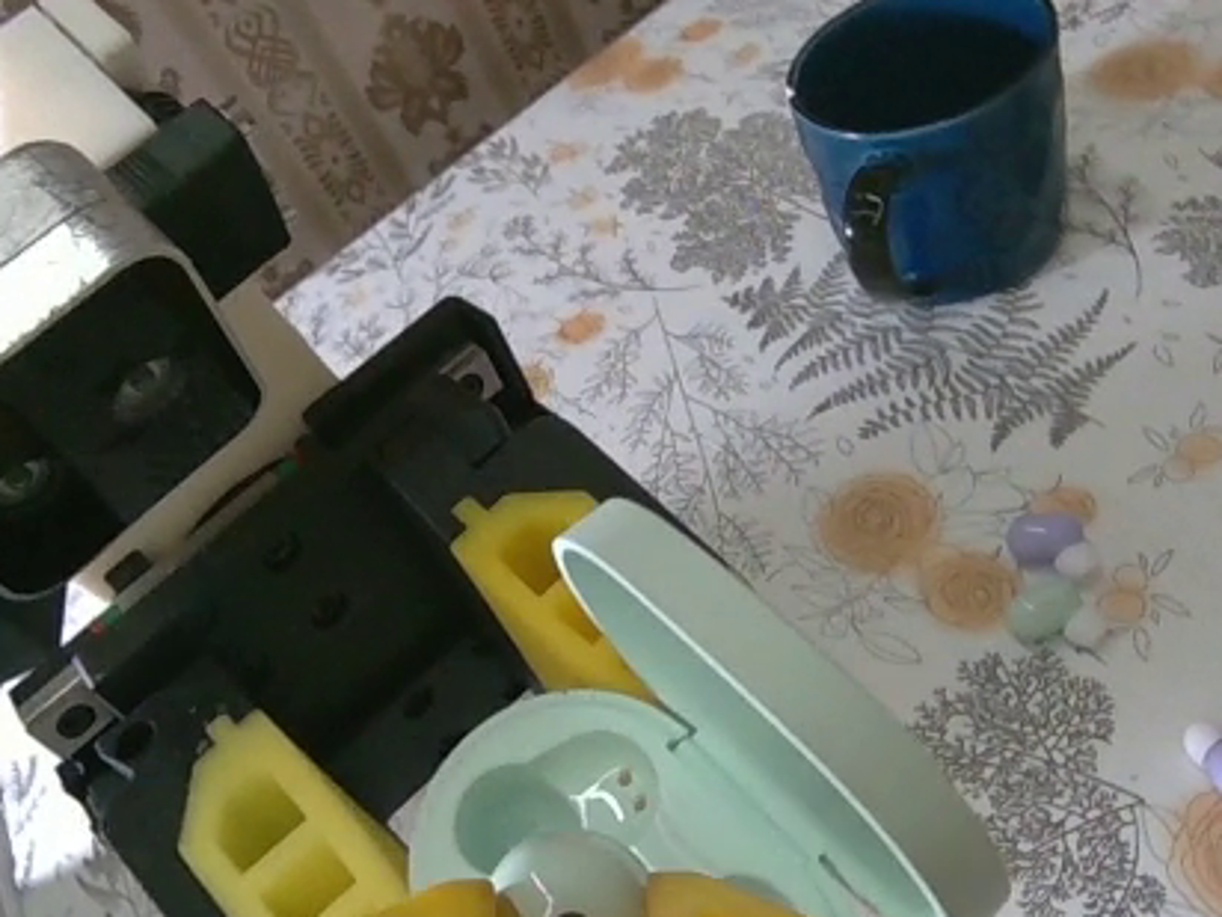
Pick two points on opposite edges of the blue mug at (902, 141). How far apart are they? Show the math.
Real size ~ 8.5 cm
Edge pixels: (803, 151), (1063, 127)
Apparent size = sqrt((1063 - 803)**2 + (151 - 127)**2) = 261 px
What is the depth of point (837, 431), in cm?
41.5
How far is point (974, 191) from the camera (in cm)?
38.3
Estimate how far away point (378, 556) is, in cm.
18.0
